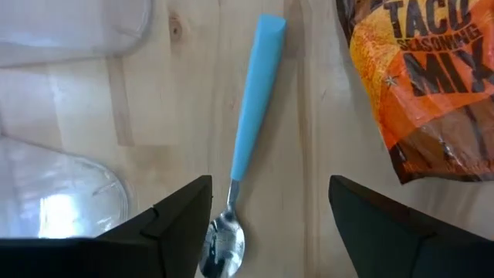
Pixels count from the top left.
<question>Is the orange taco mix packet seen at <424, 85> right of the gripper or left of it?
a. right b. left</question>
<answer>a</answer>
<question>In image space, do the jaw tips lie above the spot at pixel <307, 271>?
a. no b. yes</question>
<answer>b</answer>
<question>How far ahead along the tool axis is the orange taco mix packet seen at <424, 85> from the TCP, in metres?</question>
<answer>0.007 metres.</answer>
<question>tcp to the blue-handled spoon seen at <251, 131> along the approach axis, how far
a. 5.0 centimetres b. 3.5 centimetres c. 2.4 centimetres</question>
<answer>b</answer>
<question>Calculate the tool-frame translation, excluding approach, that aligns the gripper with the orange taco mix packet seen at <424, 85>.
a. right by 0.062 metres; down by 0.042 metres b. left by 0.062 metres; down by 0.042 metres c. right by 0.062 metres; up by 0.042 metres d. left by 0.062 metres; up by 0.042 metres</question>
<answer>c</answer>
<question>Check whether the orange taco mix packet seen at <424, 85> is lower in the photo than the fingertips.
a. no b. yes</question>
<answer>a</answer>
